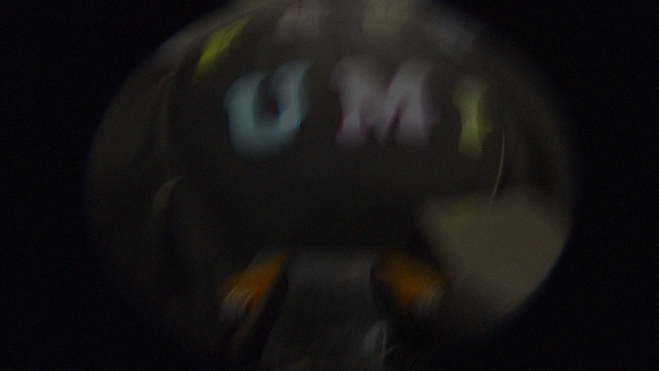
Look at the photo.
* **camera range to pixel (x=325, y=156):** 57.4 cm.
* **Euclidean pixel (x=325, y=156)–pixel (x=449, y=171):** 50.7 cm.
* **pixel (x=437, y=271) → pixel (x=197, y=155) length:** 92.2 cm.
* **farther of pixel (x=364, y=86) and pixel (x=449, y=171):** Pixel (x=449, y=171).
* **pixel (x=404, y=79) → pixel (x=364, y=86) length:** 16.3 cm.
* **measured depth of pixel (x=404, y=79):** 42.7 cm.
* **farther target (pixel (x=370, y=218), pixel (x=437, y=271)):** Pixel (x=370, y=218).
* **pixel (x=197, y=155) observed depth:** 57.1 cm.
